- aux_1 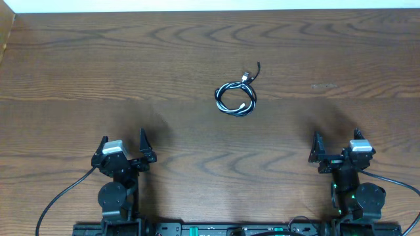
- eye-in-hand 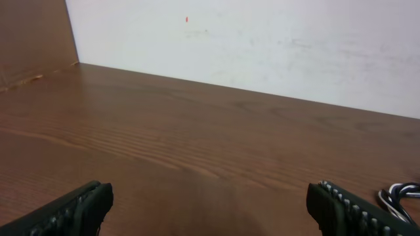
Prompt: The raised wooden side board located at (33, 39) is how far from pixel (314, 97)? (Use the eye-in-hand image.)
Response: 0.739 m

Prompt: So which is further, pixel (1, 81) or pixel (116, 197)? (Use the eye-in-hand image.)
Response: Pixel (1, 81)

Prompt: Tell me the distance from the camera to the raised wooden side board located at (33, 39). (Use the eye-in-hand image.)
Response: 0.518 m

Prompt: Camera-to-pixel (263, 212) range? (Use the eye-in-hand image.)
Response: 0.278 m

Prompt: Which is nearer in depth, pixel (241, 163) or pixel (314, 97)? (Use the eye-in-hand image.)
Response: Pixel (241, 163)

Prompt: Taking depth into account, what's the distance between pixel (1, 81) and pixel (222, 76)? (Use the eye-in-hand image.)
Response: 0.519 m

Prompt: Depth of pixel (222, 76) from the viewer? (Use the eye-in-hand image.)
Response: 0.609 m

